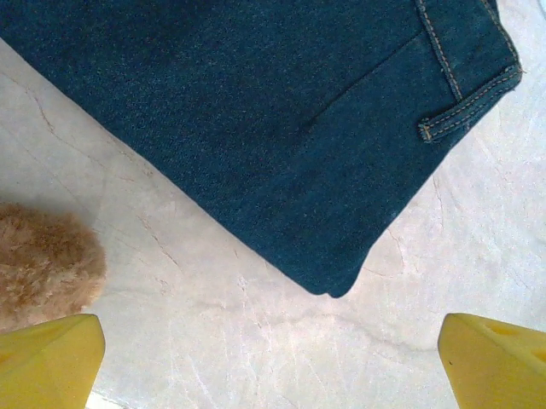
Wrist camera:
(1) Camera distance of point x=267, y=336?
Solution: Roughly 250 mm
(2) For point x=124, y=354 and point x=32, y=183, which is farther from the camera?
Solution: Point x=124, y=354
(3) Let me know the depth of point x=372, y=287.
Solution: Roughly 283 mm
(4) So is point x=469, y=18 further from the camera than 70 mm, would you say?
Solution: Yep
